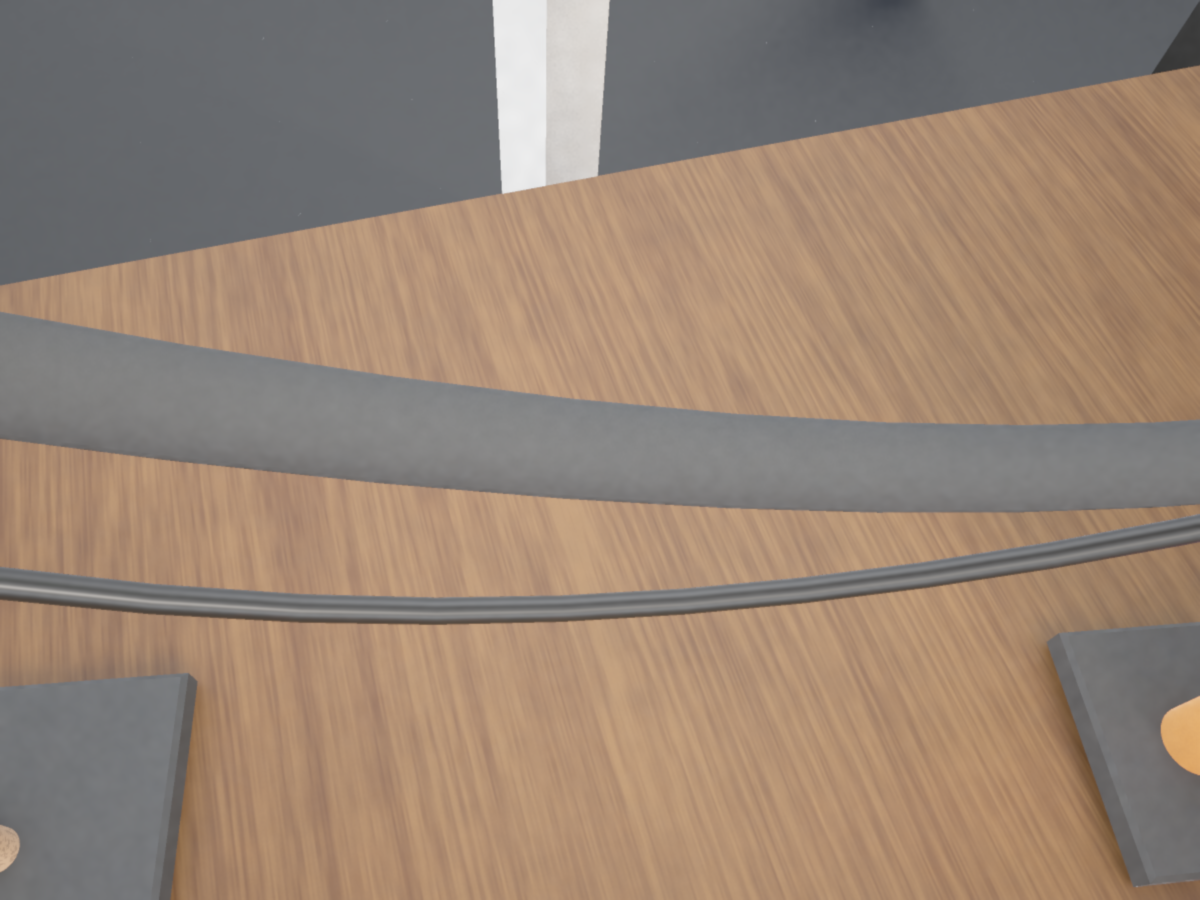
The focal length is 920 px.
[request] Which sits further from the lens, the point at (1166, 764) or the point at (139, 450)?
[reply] The point at (1166, 764)
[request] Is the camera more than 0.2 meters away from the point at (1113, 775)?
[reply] Yes
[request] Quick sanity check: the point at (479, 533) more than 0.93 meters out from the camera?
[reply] No
